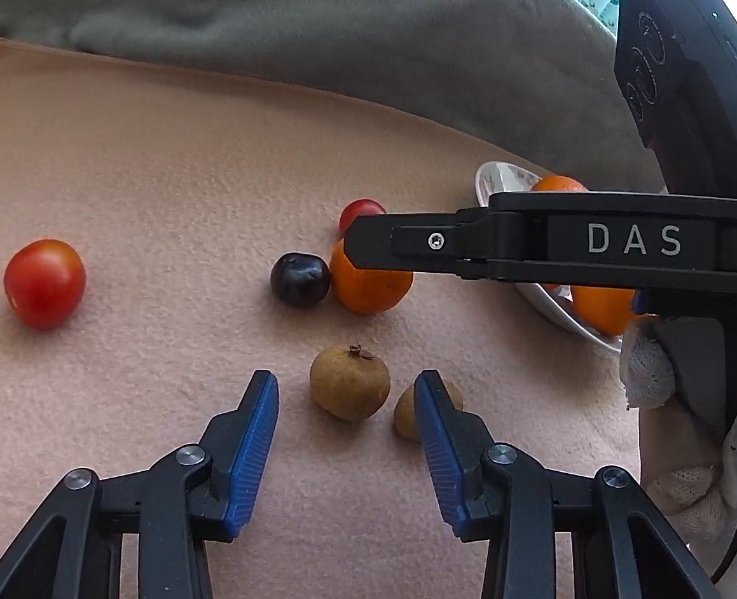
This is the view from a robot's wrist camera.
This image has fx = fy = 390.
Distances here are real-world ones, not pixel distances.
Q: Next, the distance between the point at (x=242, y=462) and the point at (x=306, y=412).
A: approximately 54 mm
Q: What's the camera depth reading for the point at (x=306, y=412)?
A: approximately 131 mm
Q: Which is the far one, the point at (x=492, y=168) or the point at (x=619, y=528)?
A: the point at (x=492, y=168)
